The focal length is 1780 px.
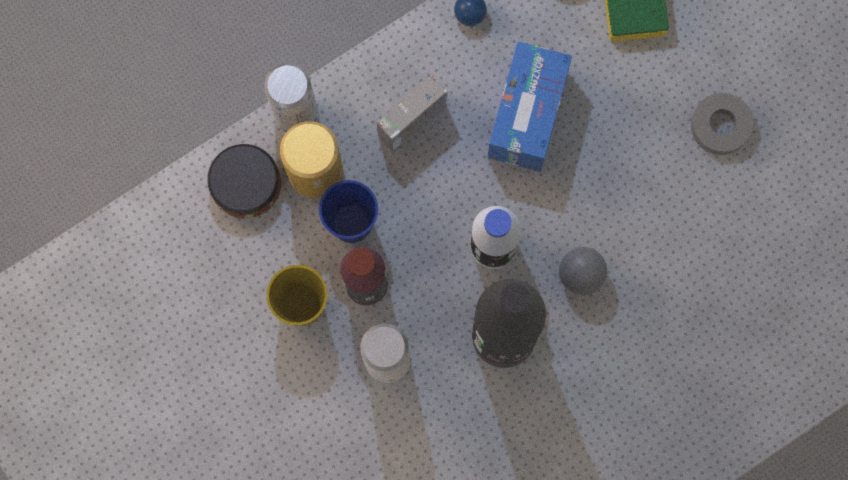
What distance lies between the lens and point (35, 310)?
2.11m

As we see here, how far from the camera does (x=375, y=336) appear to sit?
196.3 centimetres

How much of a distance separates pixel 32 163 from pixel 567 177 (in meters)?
1.25

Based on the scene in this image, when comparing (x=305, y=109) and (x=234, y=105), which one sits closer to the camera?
(x=305, y=109)

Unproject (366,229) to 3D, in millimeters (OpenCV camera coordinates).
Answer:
(-66, -12, 2036)

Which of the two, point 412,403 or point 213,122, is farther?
point 213,122

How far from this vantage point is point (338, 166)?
80.93 inches

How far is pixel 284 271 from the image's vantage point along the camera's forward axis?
6.674 ft

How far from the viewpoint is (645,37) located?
2.16 meters

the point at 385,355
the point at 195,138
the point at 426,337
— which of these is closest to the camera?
the point at 385,355

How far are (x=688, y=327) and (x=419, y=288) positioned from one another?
320 millimetres

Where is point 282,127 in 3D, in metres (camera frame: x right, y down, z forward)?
(-0.168, -0.134, 2.120)

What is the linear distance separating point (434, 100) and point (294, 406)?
0.39m

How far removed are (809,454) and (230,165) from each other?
129.7 cm

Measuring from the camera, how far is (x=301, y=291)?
6.905ft

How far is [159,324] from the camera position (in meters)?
2.10

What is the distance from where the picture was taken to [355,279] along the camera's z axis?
1978mm
